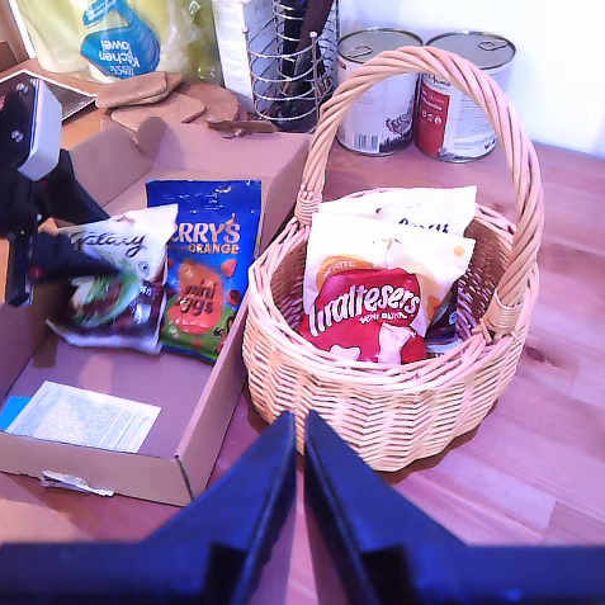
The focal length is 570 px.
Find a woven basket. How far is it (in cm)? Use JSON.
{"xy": [398, 412], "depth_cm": 34.8}
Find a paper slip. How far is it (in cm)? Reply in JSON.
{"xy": [62, 412], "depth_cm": 47.2}
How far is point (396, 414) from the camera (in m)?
0.35
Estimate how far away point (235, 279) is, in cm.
49.7
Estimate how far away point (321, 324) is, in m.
0.44
